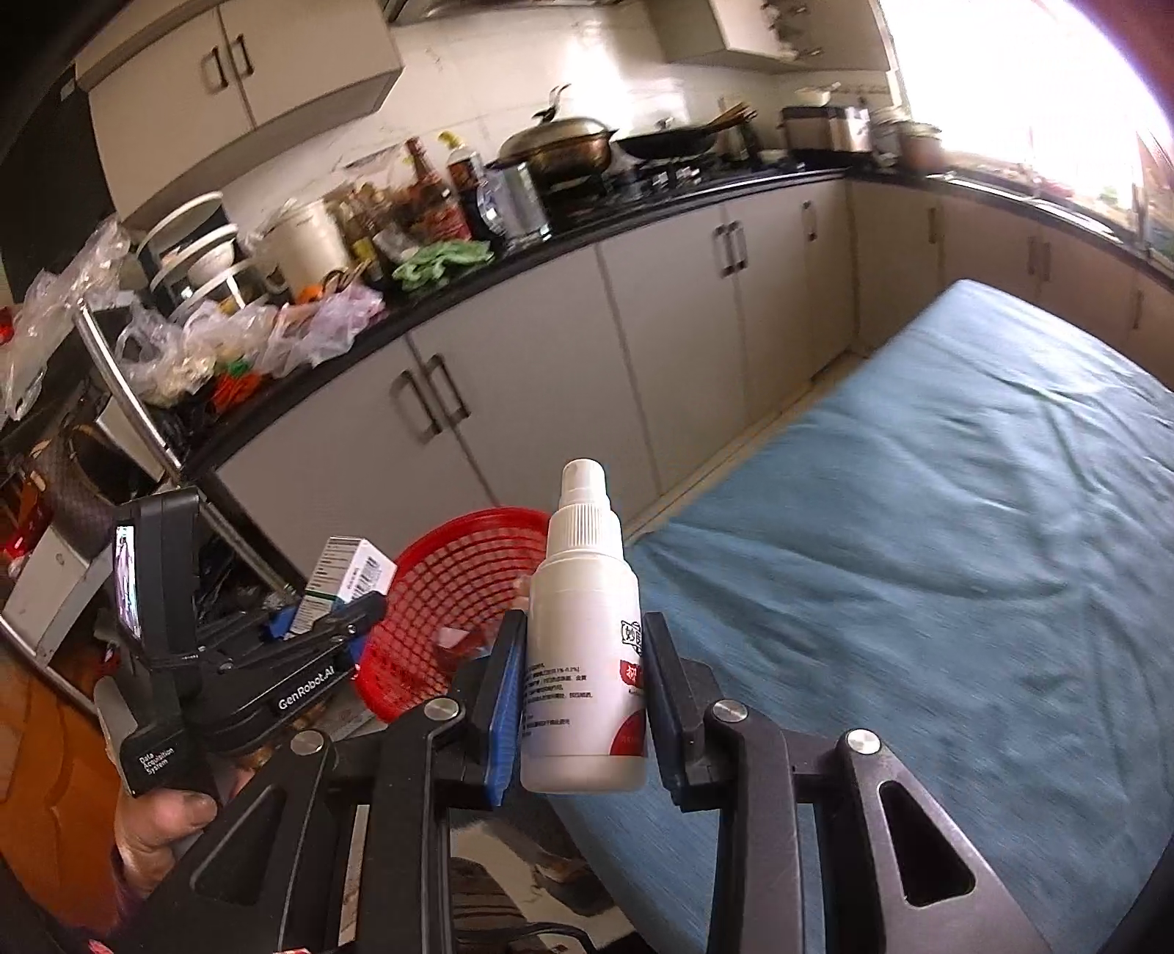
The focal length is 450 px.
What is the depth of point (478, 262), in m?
0.699
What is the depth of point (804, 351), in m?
1.306
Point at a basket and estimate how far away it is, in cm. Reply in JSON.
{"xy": [458, 574], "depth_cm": 41.8}
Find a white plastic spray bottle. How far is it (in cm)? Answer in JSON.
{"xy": [585, 677], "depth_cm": 9.1}
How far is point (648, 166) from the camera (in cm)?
106.5
